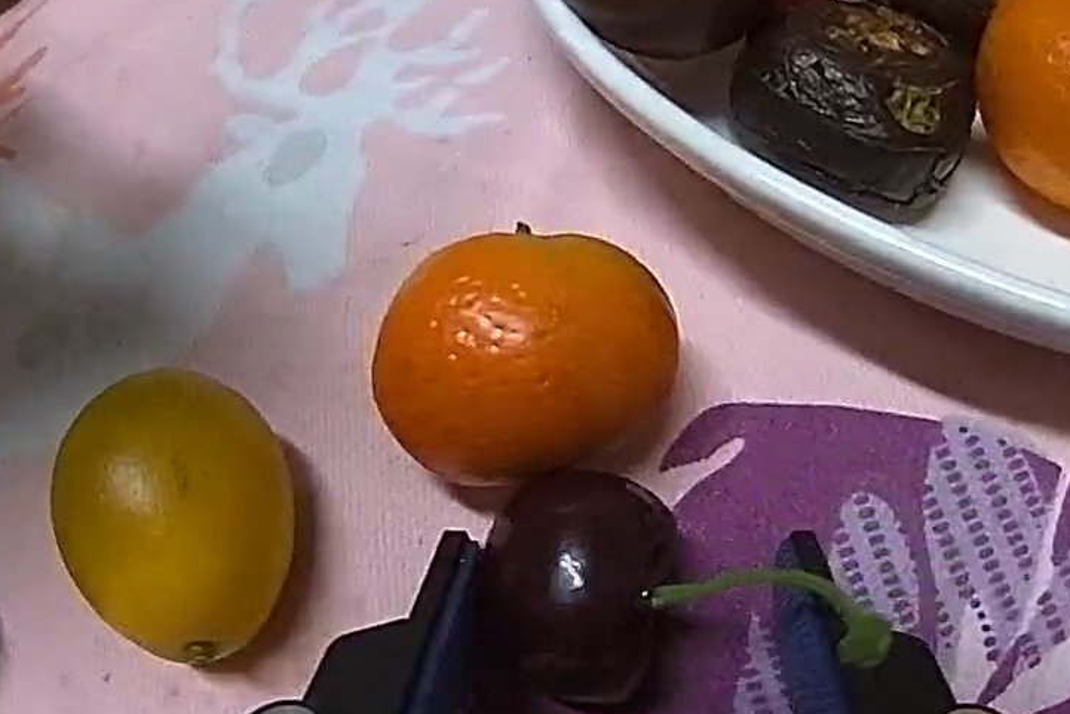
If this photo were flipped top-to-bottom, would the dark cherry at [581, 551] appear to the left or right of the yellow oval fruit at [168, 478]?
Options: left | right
right
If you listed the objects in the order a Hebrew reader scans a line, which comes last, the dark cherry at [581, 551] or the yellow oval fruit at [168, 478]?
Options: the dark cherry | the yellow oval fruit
the yellow oval fruit
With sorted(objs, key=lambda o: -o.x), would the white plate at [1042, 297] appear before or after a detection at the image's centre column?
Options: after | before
before
